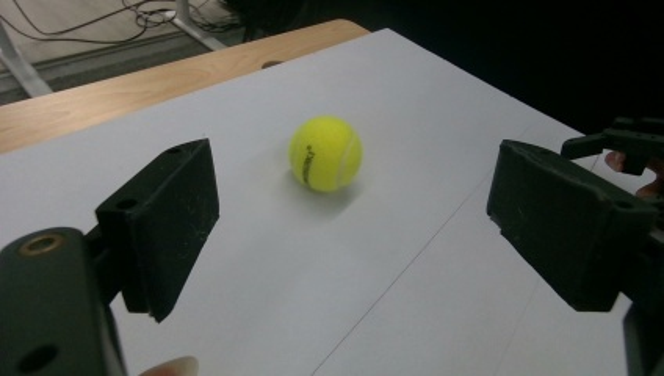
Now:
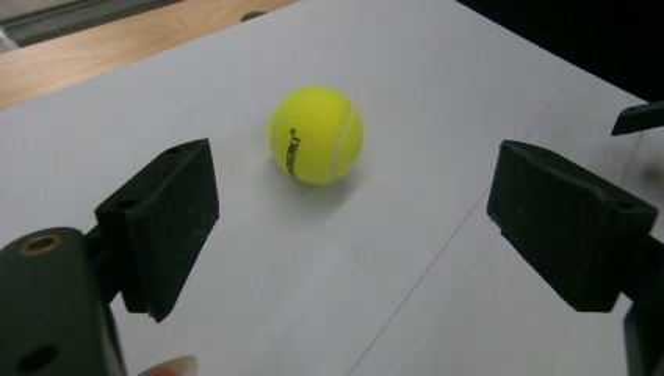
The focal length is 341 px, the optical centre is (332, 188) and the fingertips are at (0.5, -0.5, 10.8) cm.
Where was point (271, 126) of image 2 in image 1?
[291, 144]
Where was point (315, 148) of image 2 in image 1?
[325, 160]
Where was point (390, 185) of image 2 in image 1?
[385, 195]
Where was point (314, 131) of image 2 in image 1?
[325, 147]
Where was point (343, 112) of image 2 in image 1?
[347, 134]
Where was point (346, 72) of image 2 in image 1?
[349, 109]
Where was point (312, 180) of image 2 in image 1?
[321, 188]
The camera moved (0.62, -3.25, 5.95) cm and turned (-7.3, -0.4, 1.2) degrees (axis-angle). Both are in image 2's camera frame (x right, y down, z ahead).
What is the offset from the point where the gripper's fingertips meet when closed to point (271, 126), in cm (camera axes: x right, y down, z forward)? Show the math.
In image 1: (291, 144)
Lens distortion: small
Without the rotation = (291, 144) rotated by (7.3, 0.4, -1.2) degrees = (291, 100)
Disparity in y = 100 - 126 = -26 px
Pixels from centre = 100 - 188 = -88 px
Depth = (focal length * move down - pixels from centre * move ahead) / disparity = (341 * (-3.25) - (-88) * 5.95) / (-26) = (-1108.25 - (-523.6)) / (-26) = -584.65 / (-26) = 22.5 cm
Right of the camera = (x - centre x) * depth / focal length = (271 - 332) * 22.5 / 341 = -4.0 cm
Down from the camera = (y - centre y) * depth / focal length = (126 - 188) * 22.5 / 341 = -4.1 cm
Offset = (right, down, depth) - fingertips = (-4.0, -4.1, 22.5) - (0.5, -0.5, 10.8) = (-4.5, -3.6, 11.7) cm
Would the fingertips close on that exact spot? no
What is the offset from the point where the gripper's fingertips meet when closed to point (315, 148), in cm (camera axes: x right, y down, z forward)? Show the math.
In image 1: (325, 160)
Lens distortion: small
Without the rotation = (325, 160) rotated by (7.3, 0.4, -1.2) degrees = (326, 116)
Disparity in y = 116 - 148 = -32 px
Pixels from centre = 116 - 188 = -72 px
Depth = (focal length * move down - pixels from centre * move ahead) / disparity = (341 * (-3.25) - (-72) * 5.95) / (-32) = (-1108.25 - (-428.4)) / (-32) = -679.85 / (-32) = 21.2 cm
Right of the camera = (x - centre x) * depth / focal length = (315 - 332) * 21.2 / 341 = -1.1 cm
Down from the camera = (y - centre y) * depth / focal length = (148 - 188) * 21.2 / 341 = -2.5 cm
Offset = (right, down, depth) - fingertips = (-1.1, -2.5, 21.2) - (0.5, -0.5, 10.8) = (-1.6, -2.0, 10.4) cm
Would the fingertips close on that exact spot? no
